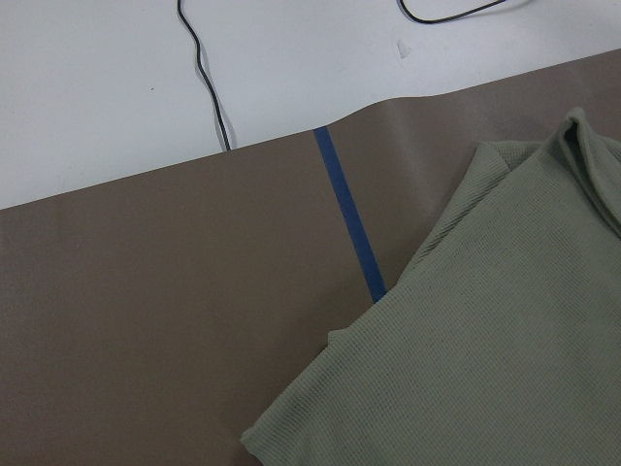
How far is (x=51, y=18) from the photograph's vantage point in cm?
53.0

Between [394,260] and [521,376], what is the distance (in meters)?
0.099

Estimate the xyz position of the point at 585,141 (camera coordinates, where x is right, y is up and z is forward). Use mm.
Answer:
(187, 64, 306)

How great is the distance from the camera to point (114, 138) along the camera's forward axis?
463 millimetres

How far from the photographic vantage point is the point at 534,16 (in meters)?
0.506

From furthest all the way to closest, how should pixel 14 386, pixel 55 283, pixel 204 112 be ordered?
pixel 204 112 > pixel 55 283 > pixel 14 386

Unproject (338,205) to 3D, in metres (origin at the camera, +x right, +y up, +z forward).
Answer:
(0.019, 0.021, 0.309)

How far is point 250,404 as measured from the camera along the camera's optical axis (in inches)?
10.38

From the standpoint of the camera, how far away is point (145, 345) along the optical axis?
10.98 inches

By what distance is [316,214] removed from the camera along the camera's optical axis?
1.007 feet

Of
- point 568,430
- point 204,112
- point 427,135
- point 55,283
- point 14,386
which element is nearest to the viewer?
point 568,430

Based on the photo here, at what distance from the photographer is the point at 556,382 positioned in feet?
0.853

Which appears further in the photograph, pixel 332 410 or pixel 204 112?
pixel 204 112

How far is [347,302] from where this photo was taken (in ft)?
0.933

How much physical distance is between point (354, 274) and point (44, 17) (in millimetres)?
506

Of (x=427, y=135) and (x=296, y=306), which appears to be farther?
(x=427, y=135)

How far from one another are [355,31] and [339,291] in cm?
34.6

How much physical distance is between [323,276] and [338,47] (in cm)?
31.5

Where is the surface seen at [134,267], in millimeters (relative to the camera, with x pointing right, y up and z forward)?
(-117, -21, 298)

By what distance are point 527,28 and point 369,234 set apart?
364 mm

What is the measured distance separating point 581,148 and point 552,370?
150 mm

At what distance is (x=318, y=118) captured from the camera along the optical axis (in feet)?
1.512

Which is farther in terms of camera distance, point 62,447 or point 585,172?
point 585,172
